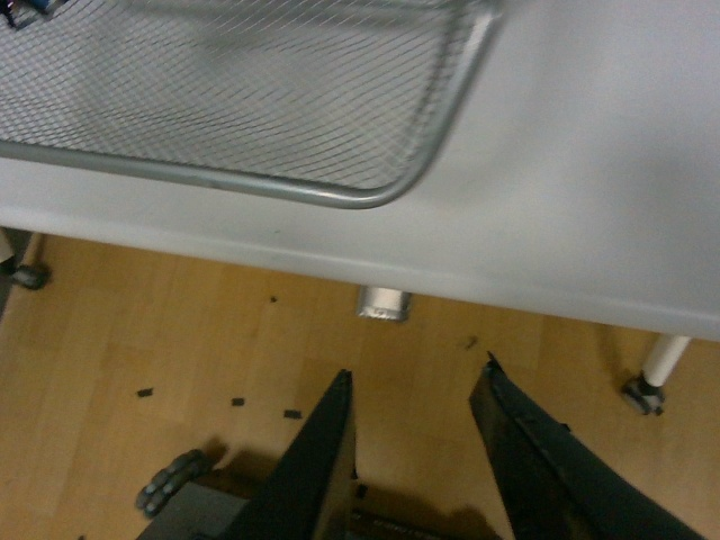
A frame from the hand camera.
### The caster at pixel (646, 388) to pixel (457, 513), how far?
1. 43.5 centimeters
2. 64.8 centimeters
1. 43.5 centimeters

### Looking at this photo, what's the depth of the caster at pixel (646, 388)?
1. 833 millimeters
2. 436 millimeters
1. 833 millimeters

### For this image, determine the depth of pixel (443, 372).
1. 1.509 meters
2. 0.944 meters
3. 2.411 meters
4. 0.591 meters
2. 0.944 meters

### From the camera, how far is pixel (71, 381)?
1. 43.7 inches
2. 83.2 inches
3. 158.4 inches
1. 43.7 inches

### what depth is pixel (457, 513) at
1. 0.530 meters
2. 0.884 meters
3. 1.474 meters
2. 0.884 meters

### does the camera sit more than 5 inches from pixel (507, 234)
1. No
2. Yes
2. Yes

